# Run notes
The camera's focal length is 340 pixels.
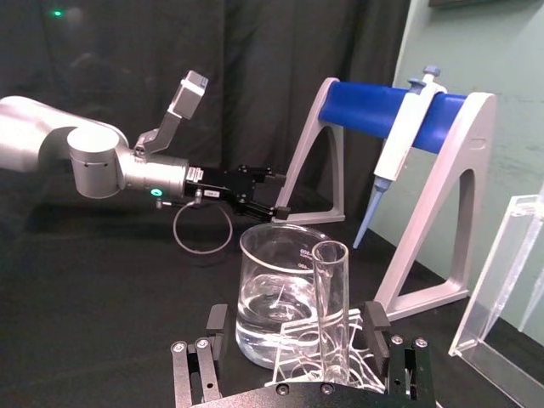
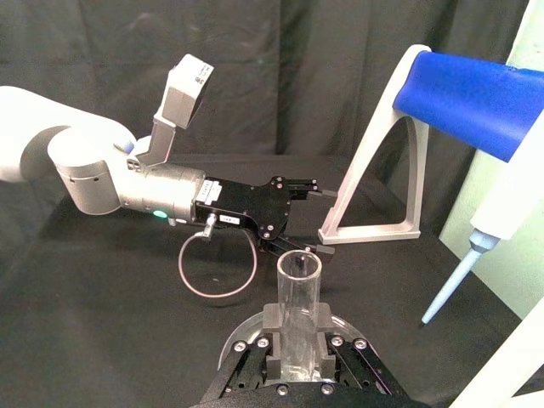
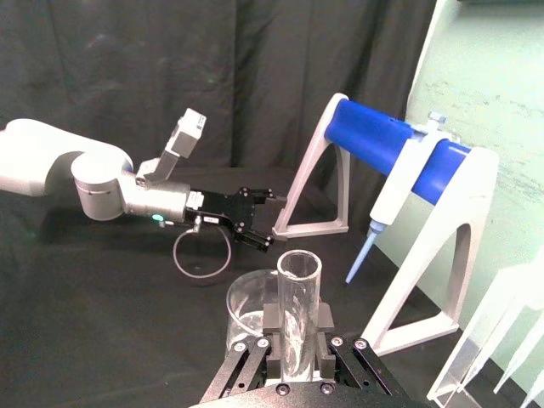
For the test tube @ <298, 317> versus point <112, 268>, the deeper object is point <112, 268>.
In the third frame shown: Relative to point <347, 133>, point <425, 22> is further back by 336 mm.
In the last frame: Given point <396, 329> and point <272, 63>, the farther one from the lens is point <272, 63>.
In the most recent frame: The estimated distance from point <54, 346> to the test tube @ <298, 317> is 382 mm.
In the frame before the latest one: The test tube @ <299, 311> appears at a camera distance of 135 mm.
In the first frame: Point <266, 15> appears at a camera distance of 823 mm.
